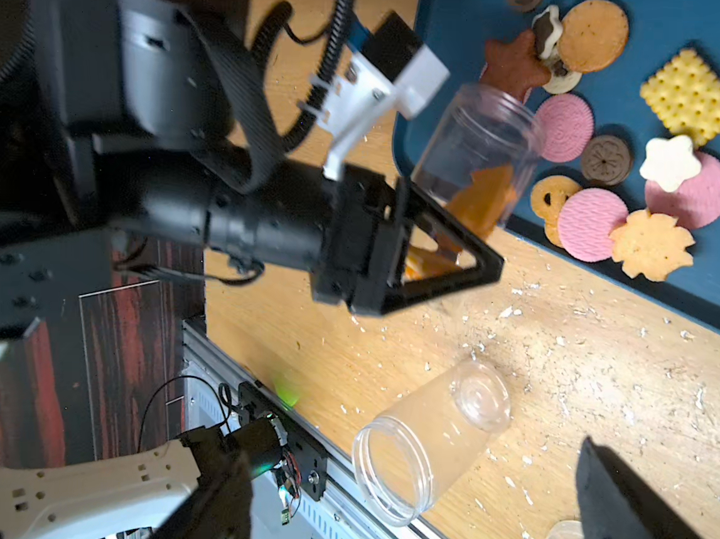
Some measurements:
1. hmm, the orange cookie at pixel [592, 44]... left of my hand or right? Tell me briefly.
right
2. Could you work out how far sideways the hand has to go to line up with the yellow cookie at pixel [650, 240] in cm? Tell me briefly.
Around 14.0cm to the right.
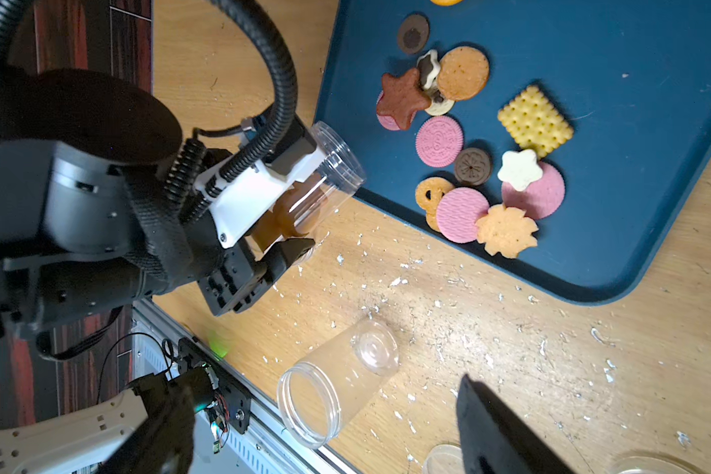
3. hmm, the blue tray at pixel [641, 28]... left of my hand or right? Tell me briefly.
right
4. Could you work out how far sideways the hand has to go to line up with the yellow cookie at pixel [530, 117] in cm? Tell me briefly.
Around 15.5cm to the right.
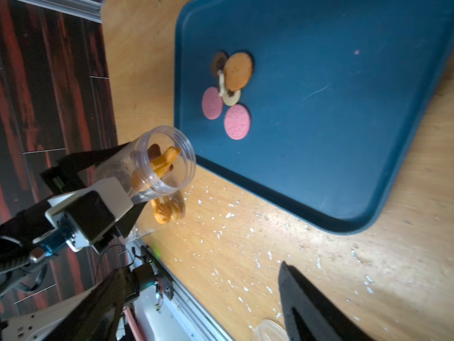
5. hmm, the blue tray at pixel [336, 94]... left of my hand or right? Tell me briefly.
right
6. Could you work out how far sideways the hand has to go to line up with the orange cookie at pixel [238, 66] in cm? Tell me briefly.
Around 4.6cm to the right.
